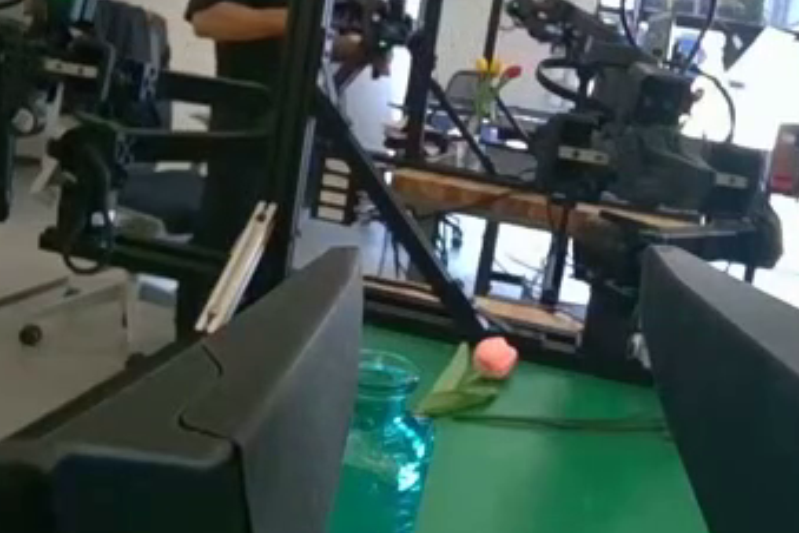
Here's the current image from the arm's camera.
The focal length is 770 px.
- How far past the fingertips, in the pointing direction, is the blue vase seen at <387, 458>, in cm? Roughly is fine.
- 17 cm
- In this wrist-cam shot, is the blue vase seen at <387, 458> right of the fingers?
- nope
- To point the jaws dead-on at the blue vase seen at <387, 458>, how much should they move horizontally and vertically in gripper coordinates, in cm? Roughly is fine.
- left: 4 cm / down: 19 cm
